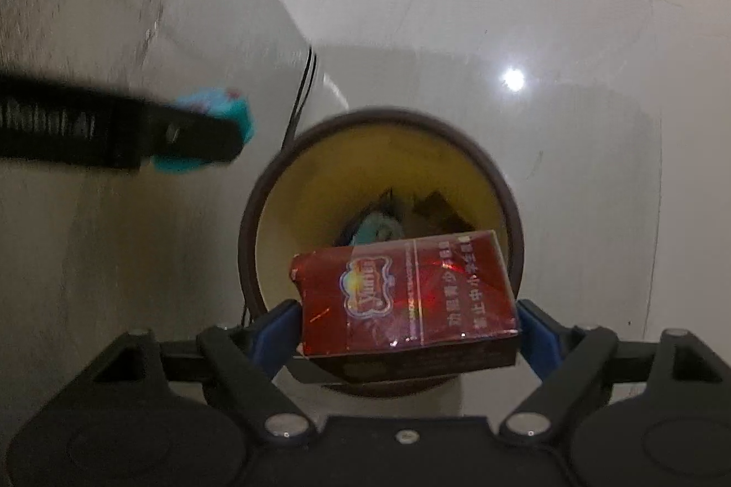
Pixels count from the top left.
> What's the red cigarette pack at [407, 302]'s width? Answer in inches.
1.8
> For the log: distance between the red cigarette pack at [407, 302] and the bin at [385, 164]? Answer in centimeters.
34.4
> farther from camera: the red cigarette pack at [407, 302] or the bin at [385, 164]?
bin
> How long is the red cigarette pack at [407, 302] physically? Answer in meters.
0.069
